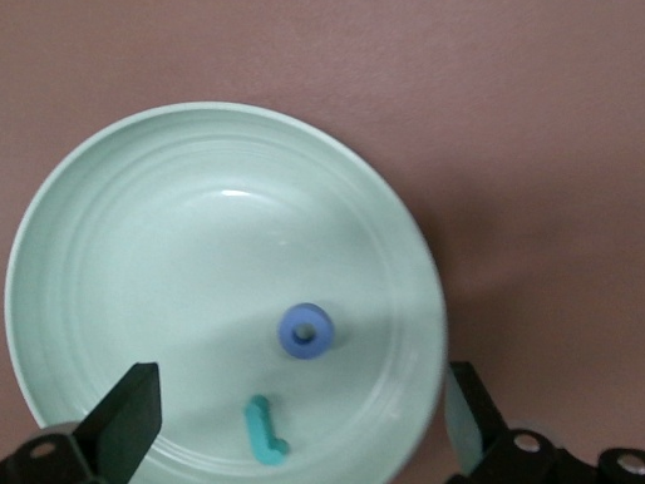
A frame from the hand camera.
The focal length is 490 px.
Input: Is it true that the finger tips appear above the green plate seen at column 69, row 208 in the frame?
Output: no
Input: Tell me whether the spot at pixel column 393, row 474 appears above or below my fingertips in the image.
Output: below
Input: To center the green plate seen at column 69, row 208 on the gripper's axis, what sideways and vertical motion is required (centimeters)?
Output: left 11.2 centimeters, up 4.8 centimeters
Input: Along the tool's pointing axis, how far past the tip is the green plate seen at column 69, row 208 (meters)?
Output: 0.063 meters
